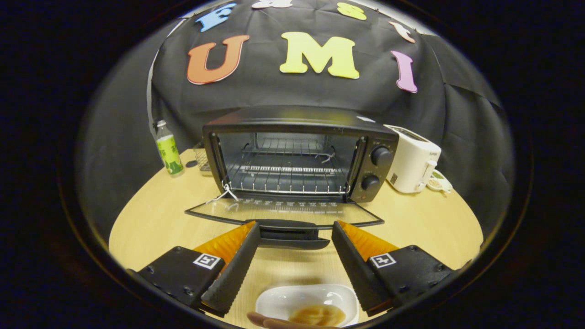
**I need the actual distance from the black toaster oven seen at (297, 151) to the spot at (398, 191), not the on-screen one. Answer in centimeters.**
32.9 centimeters

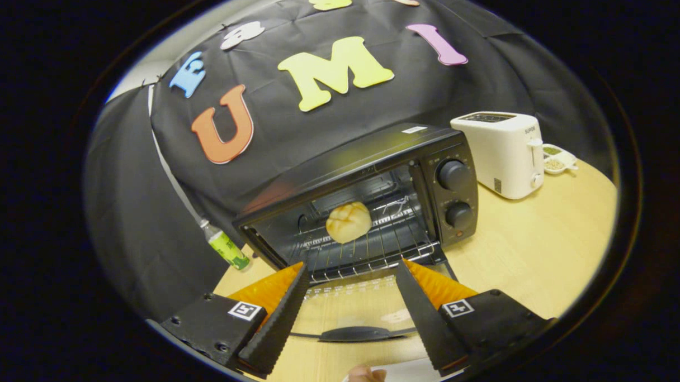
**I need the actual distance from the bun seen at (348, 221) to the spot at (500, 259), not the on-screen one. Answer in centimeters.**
23.5 centimeters

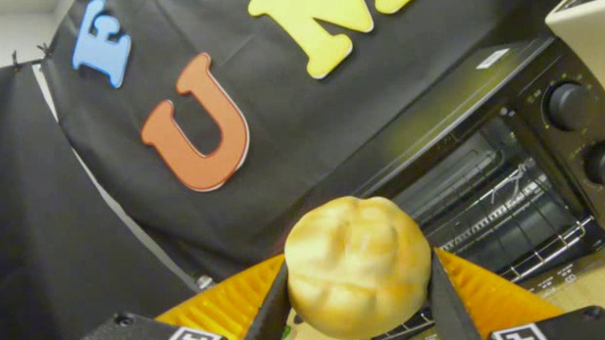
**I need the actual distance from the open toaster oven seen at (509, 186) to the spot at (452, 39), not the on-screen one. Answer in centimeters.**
36.3 centimeters

